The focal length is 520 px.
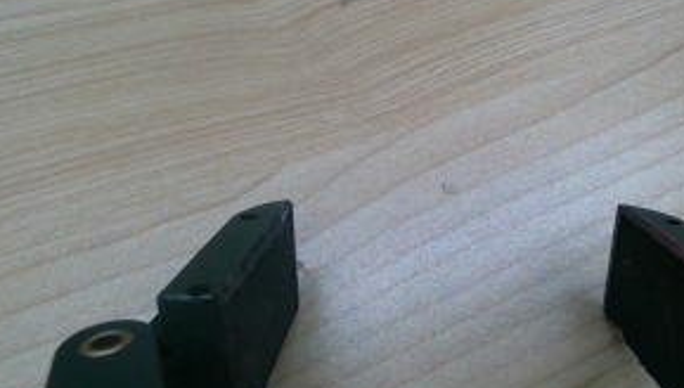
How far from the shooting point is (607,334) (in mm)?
149

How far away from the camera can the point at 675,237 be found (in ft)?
0.288

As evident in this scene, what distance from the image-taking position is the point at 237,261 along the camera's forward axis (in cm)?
8.5

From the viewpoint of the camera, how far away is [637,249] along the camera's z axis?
0.339 feet

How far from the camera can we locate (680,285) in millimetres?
83

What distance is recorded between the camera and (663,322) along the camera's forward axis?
0.287 feet

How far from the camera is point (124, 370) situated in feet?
0.218
